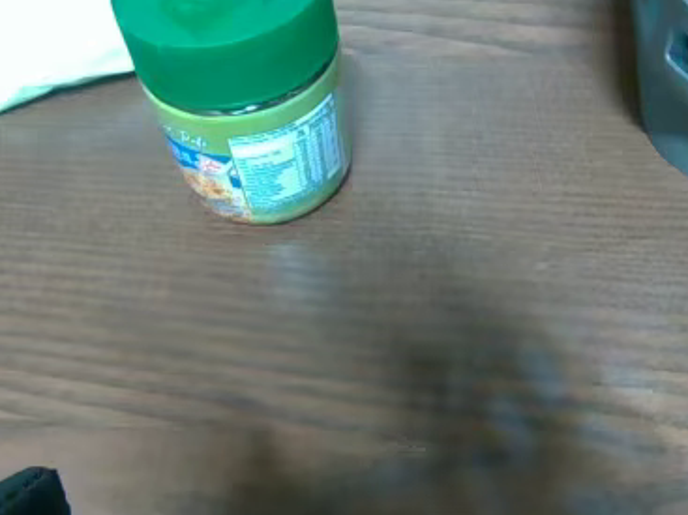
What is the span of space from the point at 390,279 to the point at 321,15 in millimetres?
90

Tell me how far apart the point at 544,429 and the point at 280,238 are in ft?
0.382

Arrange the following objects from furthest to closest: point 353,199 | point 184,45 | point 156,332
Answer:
point 353,199 > point 156,332 > point 184,45

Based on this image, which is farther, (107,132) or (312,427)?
(107,132)

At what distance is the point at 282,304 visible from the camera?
21.8cm

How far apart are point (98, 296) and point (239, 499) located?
0.095 m

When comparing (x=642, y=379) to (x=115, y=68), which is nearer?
(x=642, y=379)

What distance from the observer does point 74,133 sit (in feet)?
0.906

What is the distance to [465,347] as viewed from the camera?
20.2 cm

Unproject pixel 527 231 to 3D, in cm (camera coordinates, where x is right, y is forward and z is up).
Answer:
(6.9, 22.7, 1.0)

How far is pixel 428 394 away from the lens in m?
0.194

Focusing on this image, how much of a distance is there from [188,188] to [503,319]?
0.136 meters

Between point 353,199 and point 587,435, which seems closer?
point 587,435

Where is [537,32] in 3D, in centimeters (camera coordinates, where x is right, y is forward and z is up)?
(9.1, 28.9, 10.5)

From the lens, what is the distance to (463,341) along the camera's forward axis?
0.667 feet

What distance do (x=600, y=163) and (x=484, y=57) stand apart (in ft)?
0.255

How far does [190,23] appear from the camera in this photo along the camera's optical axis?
17.9 cm

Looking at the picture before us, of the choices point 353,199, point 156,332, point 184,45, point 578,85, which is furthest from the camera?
point 578,85

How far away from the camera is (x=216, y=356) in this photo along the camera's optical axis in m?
0.208

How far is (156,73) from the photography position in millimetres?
185

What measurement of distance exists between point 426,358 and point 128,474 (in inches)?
4.00

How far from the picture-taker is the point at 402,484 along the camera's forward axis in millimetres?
179

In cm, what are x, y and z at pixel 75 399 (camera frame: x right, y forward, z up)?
(-9.0, 20.4, -4.8)
